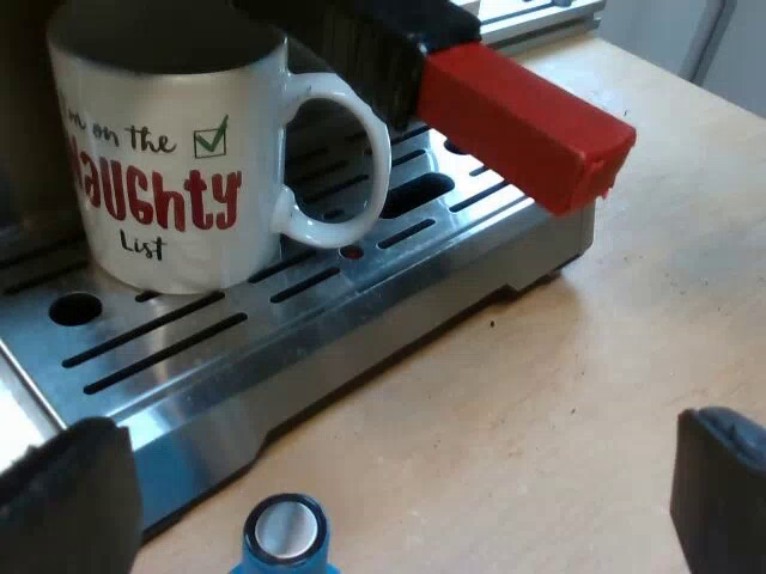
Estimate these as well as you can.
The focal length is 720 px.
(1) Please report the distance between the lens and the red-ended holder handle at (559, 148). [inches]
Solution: 5.6 inches.
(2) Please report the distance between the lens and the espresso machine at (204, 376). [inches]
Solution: 10.3 inches.
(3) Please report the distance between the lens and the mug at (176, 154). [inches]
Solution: 9.7 inches.
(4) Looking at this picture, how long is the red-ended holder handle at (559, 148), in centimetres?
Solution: It's 4.8 centimetres long.
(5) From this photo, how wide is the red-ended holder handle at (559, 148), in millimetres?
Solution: Around 23 millimetres across.
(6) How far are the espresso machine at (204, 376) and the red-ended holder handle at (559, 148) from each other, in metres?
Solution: Straight line: 0.166 metres.
